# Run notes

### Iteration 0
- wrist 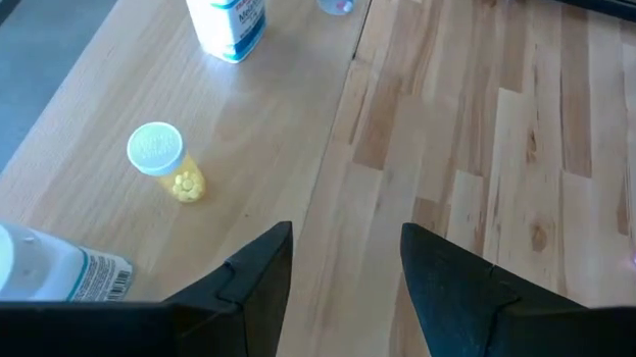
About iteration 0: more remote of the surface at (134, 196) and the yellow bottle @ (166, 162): the surface at (134, 196)

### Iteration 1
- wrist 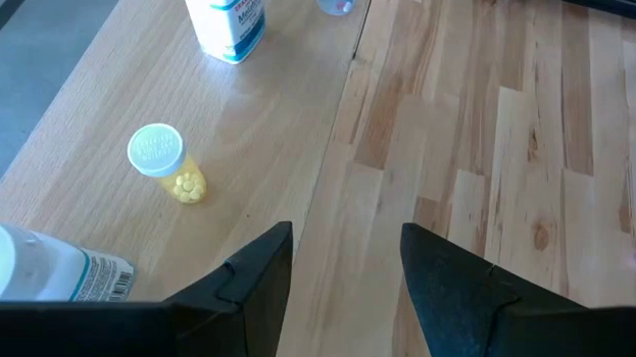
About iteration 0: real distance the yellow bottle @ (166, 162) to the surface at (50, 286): 6.8 centimeters

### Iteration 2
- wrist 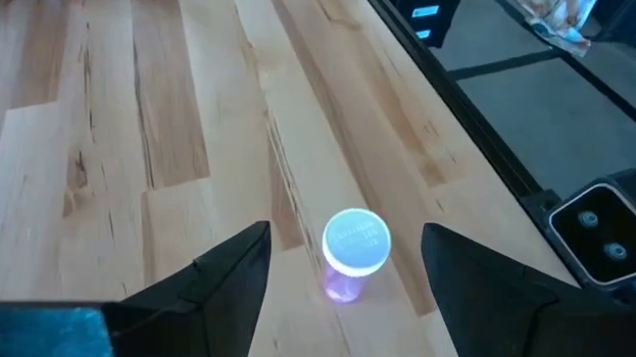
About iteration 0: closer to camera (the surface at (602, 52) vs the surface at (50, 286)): the surface at (50, 286)

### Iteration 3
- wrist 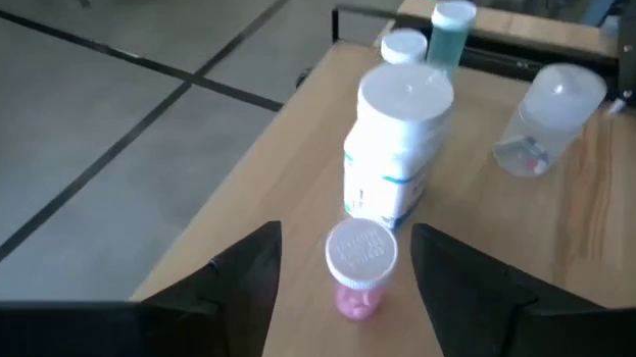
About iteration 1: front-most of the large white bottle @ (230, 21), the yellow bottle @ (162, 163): the yellow bottle
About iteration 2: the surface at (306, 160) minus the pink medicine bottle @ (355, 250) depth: 9.7 centimeters
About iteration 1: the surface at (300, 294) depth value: 33.9 centimeters
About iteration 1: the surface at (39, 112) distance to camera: 127.5 centimeters
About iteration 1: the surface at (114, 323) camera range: 3.4 centimeters
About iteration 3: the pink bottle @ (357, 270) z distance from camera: 11.6 centimeters
